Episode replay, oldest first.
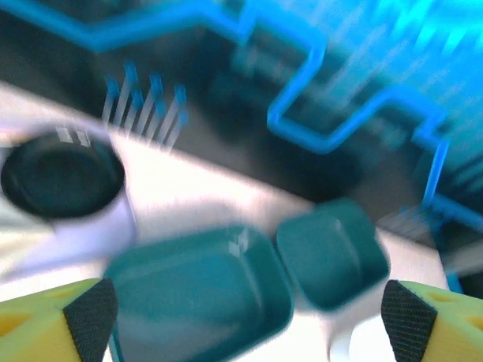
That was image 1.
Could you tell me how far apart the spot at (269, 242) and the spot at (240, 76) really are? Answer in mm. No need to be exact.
243 millimetres.
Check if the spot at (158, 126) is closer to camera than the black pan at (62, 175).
No.
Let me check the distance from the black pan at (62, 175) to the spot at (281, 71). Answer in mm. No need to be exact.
328 millimetres.
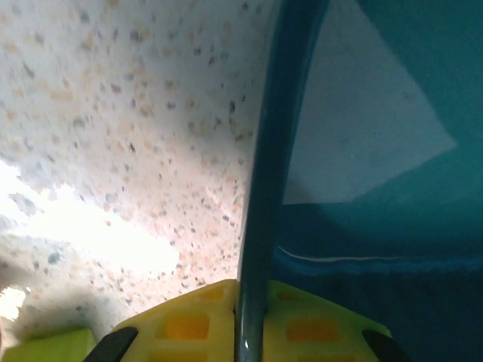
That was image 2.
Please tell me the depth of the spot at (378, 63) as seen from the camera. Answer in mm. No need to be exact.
104 millimetres.
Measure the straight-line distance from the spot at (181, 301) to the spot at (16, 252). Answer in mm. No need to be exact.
75 millimetres.
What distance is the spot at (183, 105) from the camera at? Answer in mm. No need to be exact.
100 millimetres.
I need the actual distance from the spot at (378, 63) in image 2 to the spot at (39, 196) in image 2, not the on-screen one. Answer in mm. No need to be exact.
122 millimetres.
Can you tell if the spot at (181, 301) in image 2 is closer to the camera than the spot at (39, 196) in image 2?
Yes.
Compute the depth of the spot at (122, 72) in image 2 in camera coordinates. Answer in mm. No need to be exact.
90 millimetres.
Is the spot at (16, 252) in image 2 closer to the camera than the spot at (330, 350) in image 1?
Yes.
